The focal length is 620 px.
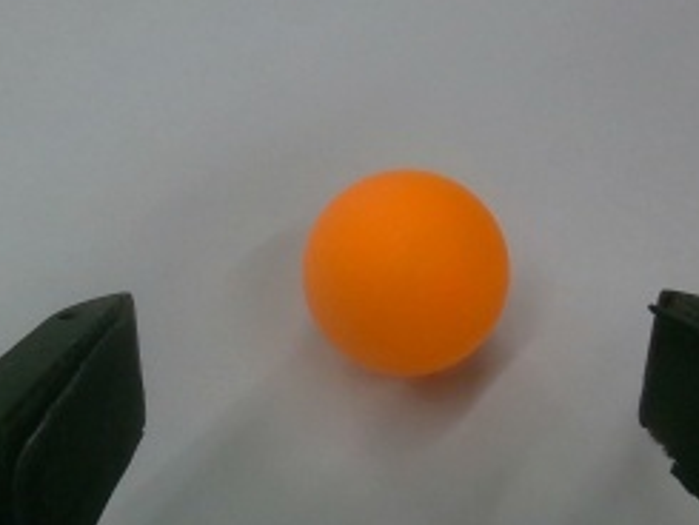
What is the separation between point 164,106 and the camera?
7.07 inches

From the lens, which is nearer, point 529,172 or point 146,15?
point 529,172

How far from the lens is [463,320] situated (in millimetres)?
110

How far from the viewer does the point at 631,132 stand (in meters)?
0.181

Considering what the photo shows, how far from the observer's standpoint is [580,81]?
7.63 inches

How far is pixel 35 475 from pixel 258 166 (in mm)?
114

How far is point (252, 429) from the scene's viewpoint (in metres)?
0.124

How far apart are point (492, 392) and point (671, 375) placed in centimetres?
5.3

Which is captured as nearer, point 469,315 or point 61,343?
point 61,343

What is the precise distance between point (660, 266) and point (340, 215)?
8.8 cm

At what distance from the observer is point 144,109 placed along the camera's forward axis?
0.179 metres

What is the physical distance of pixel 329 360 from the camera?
13.4cm

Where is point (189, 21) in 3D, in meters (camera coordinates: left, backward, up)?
(0.053, -0.204, 0.079)

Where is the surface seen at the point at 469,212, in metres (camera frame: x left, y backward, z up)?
(-0.021, -0.111, 0.009)

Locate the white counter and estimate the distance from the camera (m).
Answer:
(155,115), 0.177 m

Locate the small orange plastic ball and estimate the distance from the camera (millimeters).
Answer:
(406, 275), 106 millimeters

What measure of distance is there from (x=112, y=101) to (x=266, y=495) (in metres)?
0.124

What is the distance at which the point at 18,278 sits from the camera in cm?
14.3

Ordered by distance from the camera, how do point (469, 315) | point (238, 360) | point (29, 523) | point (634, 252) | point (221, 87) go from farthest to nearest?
point (221, 87)
point (634, 252)
point (238, 360)
point (469, 315)
point (29, 523)
